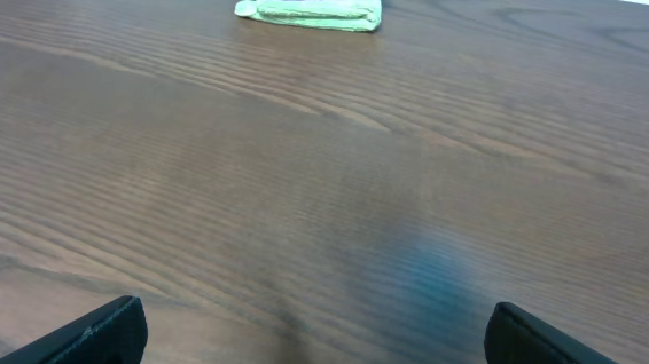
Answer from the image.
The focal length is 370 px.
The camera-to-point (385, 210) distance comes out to 25.7 cm.
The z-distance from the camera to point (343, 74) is 35.5 cm.
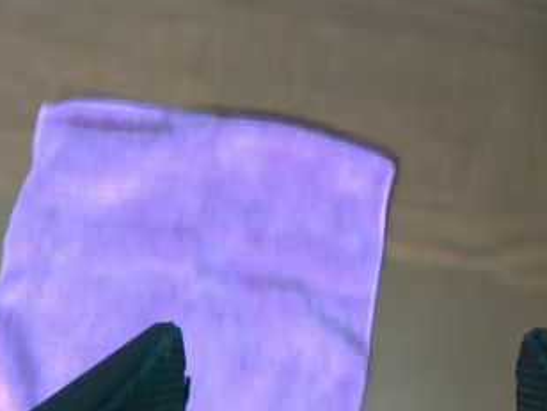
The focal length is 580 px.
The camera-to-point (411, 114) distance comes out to 45.8 cm.
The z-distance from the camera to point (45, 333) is 46.1 cm.
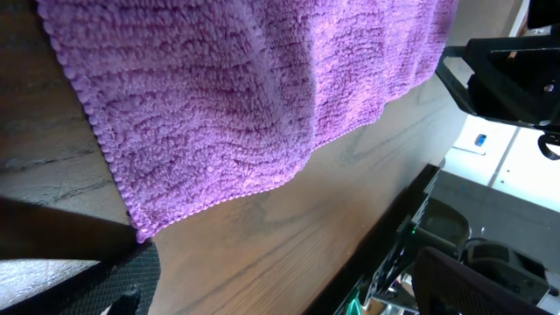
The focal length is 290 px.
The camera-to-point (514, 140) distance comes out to 293.9 cm.
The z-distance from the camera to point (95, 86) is 6.3 cm.
